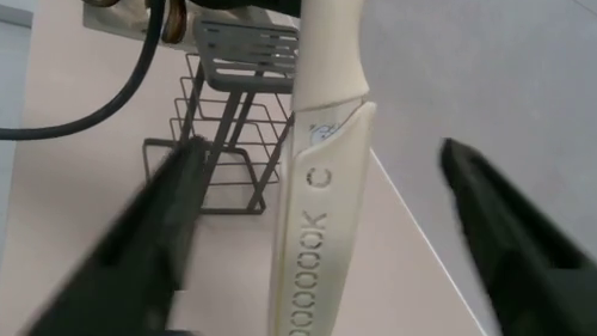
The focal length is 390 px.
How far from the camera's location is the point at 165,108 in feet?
1.86

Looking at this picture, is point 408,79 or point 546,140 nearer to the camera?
point 546,140

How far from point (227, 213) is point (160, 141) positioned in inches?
5.23

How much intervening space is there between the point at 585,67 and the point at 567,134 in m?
0.08

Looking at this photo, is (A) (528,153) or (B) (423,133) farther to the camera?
(B) (423,133)

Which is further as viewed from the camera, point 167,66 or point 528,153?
point 167,66

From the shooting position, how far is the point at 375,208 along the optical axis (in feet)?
2.08

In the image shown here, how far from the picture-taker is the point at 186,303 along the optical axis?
15.39 inches

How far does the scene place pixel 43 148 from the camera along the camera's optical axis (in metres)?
0.43

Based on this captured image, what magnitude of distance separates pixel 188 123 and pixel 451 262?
0.43 m

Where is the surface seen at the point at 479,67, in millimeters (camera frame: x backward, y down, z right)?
(-579, -149, 268)

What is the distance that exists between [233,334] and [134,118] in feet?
1.01

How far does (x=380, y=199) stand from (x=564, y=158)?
0.27 m

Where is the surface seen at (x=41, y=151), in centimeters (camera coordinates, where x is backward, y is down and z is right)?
(-42.8, -1.8, -28.3)

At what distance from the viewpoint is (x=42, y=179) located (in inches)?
15.97

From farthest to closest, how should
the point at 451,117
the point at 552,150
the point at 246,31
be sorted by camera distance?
the point at 451,117, the point at 552,150, the point at 246,31

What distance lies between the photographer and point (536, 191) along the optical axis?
506mm

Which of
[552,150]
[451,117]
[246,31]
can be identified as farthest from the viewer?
[451,117]

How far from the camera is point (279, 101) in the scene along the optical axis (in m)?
0.71

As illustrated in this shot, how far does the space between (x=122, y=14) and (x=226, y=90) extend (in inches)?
17.89

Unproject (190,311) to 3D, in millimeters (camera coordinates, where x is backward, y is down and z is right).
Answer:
(-387, 141, -106)

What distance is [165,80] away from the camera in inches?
24.00

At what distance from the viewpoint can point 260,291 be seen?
441 mm
